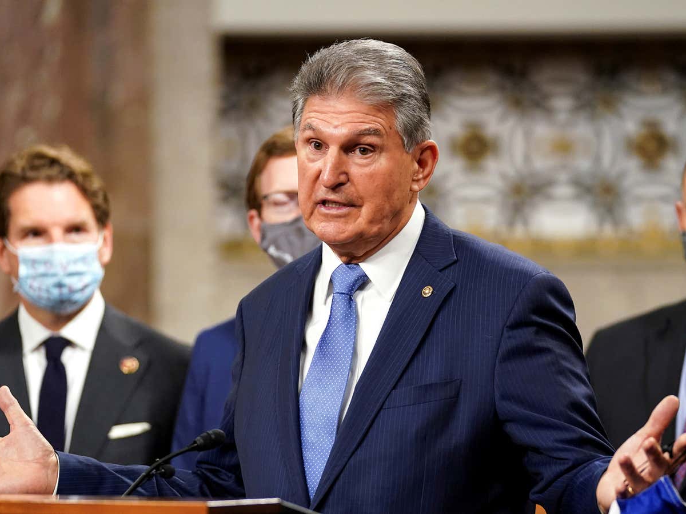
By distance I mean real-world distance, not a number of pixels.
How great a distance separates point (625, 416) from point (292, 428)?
297 centimetres

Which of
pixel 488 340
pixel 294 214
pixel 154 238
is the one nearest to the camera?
pixel 488 340

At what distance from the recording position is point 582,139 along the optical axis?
46.5ft

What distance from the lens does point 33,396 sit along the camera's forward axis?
7.21m

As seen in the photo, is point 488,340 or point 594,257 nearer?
point 488,340

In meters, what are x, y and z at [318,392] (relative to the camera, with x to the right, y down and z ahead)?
(-0.05, 0.29, 4.95)

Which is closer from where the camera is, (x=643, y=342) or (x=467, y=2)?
(x=643, y=342)

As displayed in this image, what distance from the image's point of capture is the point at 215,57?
13.7 meters

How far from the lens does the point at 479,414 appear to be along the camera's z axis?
15.2 feet

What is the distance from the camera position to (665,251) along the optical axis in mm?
13836

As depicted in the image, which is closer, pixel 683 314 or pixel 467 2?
pixel 683 314

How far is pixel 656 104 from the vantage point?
557 inches

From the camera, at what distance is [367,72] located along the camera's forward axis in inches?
192

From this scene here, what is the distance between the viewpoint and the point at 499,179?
14238mm

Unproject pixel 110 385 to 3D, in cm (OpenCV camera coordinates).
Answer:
(-72, 40, 722)

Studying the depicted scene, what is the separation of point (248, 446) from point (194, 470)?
1.45 ft

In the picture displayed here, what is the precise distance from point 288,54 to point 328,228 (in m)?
9.47

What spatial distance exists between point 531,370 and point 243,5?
9.16m

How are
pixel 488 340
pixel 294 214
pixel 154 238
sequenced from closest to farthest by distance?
1. pixel 488 340
2. pixel 294 214
3. pixel 154 238

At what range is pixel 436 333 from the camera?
4847 mm

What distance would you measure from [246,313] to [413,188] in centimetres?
70

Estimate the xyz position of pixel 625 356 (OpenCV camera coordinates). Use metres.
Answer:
(0.97, 0.34, 8.02)

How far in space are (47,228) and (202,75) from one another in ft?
20.2
